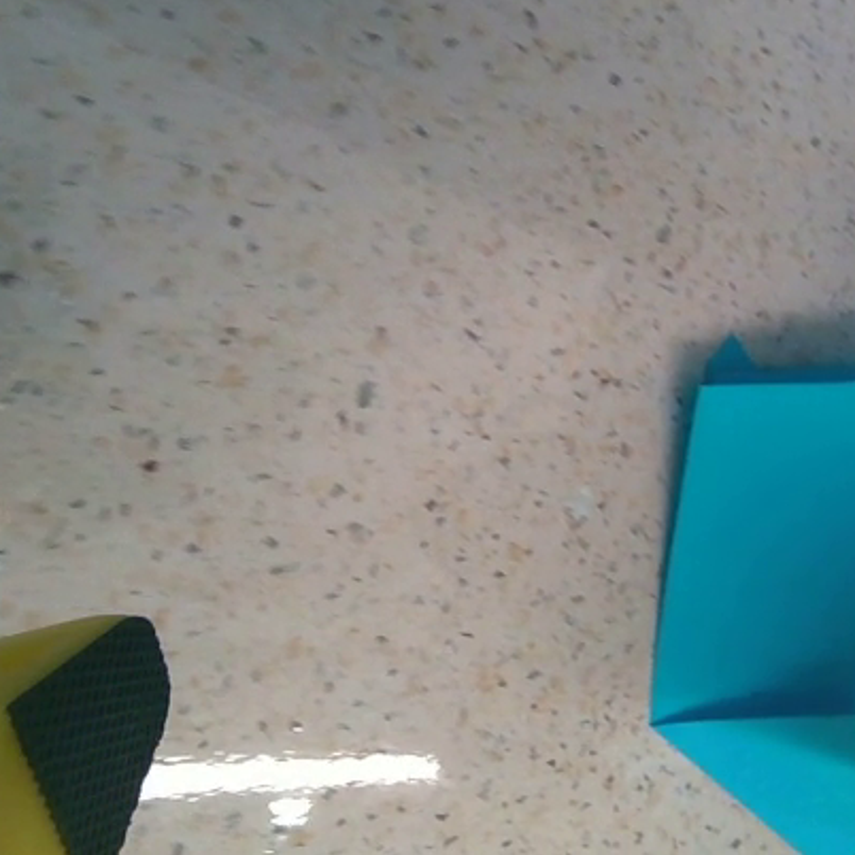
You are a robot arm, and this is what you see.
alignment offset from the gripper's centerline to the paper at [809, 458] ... 71 mm to the right; 60 mm down
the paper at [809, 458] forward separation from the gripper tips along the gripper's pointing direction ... 130 mm
